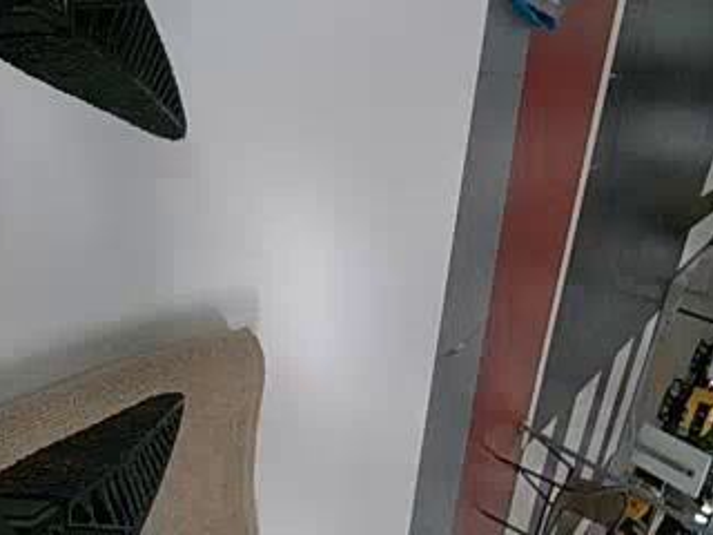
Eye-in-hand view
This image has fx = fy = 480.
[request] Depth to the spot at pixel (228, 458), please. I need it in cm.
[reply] I'd say 35.1 centimetres.
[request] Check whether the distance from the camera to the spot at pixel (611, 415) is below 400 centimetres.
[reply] no
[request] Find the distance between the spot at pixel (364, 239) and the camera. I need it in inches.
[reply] Estimated at 16.2 inches.
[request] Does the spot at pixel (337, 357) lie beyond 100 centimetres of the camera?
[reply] no
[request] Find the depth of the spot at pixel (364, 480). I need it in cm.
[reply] 53.0 centimetres.
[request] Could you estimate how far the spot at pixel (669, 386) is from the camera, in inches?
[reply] 322.9 inches, roughly.
